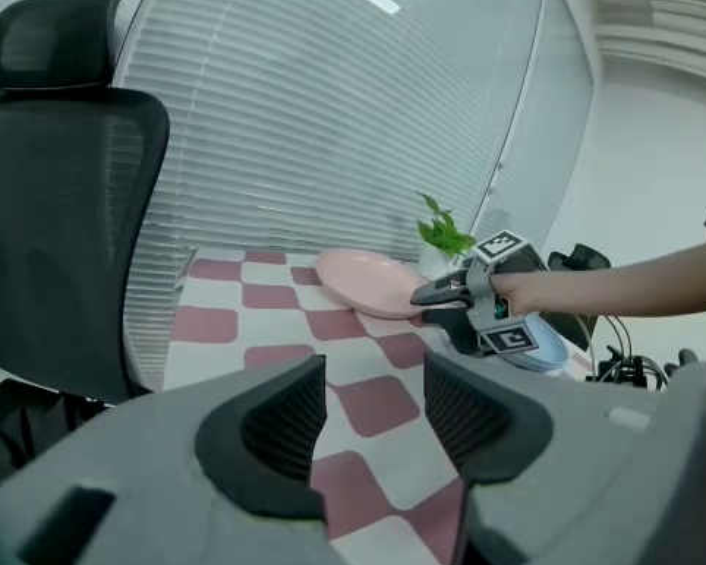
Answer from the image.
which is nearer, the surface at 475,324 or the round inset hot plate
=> No round inset hot plate visible
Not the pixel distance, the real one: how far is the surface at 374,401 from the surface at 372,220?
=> 47.8 cm
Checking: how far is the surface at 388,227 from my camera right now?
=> 63.9 cm
